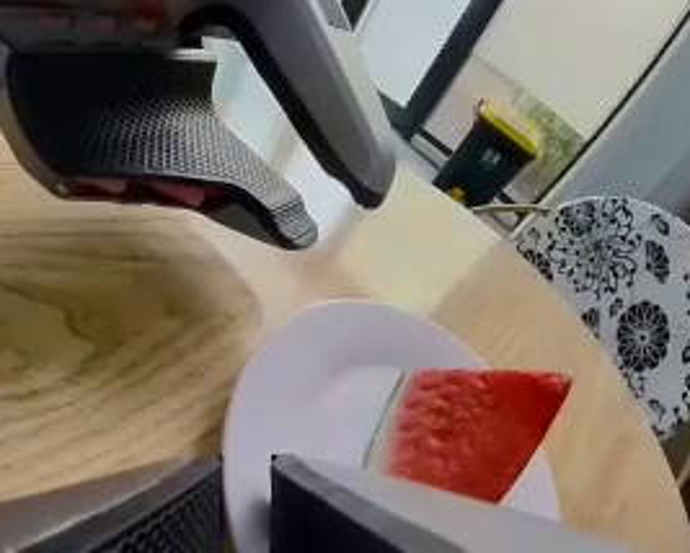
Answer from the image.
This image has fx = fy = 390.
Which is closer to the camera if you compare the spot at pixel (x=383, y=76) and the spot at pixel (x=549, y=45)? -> the spot at pixel (x=549, y=45)
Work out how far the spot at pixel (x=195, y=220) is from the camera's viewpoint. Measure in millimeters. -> 166 millimetres
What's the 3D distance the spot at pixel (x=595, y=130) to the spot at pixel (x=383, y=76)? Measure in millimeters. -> 1333 millimetres
